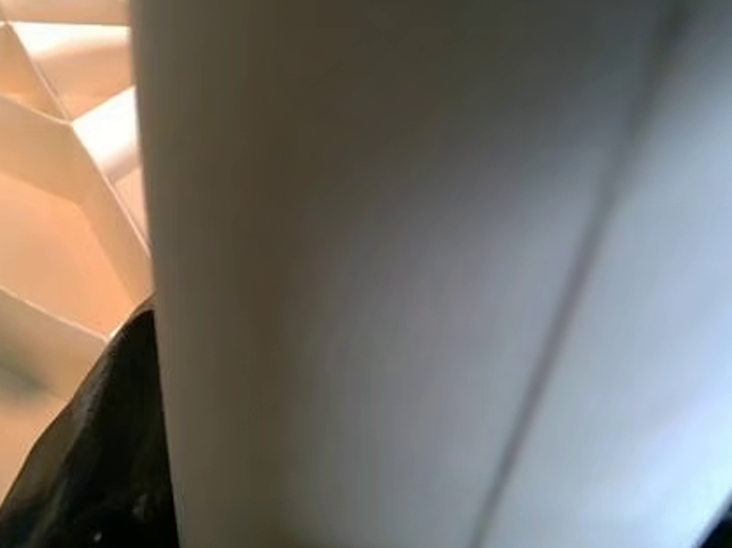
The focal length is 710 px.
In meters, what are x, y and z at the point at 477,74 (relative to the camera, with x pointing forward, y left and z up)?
(0.046, -0.007, 0.013)

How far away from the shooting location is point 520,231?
2.00 inches

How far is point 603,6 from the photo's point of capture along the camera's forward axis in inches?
1.74

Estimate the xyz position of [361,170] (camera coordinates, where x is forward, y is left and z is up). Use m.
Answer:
(0.049, 0.000, 0.007)

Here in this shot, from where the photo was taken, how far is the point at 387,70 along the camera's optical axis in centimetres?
4.6

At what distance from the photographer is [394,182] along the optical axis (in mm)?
49

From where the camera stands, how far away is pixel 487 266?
5.2 cm

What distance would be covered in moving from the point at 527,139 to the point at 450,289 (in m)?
0.012

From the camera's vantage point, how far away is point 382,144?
48 mm

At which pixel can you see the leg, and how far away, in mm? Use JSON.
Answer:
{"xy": [438, 161], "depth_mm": 48}

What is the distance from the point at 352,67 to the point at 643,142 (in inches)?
0.79

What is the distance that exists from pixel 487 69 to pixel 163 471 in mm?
43

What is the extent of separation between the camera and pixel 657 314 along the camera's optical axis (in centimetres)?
5.5

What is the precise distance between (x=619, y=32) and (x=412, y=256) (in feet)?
0.065

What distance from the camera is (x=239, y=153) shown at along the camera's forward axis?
51 mm
